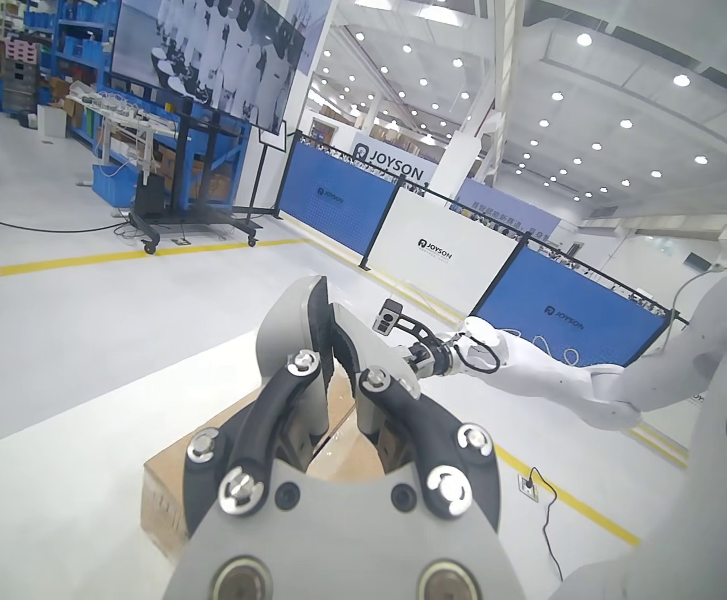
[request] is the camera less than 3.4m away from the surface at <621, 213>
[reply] No
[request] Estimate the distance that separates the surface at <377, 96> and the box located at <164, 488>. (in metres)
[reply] About 7.18m
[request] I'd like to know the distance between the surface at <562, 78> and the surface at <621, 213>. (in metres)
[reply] About 3.11m
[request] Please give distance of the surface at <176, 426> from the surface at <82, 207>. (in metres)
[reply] About 2.60m
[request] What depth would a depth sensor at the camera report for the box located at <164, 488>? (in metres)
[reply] About 0.24m
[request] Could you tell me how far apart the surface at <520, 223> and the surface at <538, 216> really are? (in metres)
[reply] About 0.28m
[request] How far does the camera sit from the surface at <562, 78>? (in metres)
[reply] About 4.11m
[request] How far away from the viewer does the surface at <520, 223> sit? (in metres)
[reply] About 4.09m
